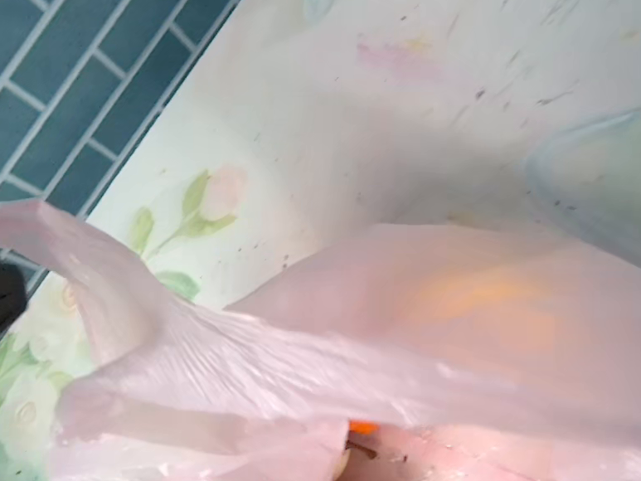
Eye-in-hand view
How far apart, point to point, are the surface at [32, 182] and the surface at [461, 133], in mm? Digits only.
381
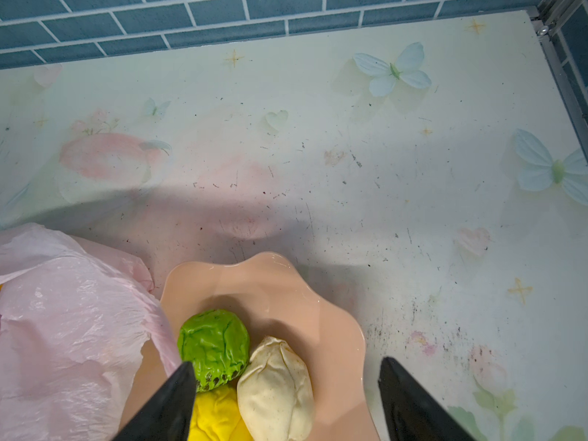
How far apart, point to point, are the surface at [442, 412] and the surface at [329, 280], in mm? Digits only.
231
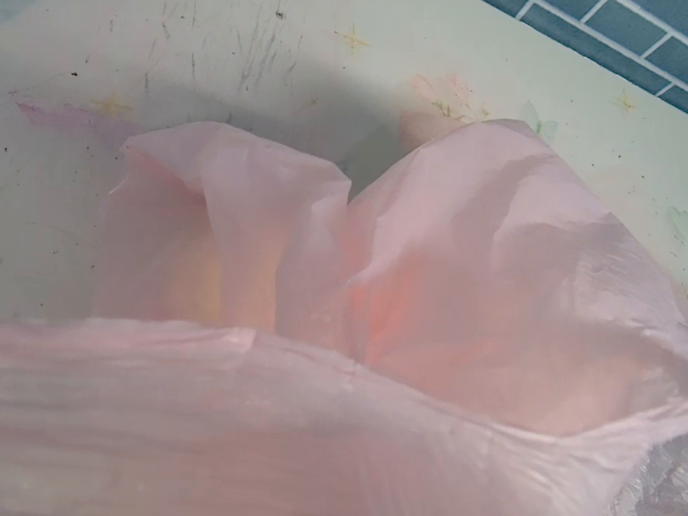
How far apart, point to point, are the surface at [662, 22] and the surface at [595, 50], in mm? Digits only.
67
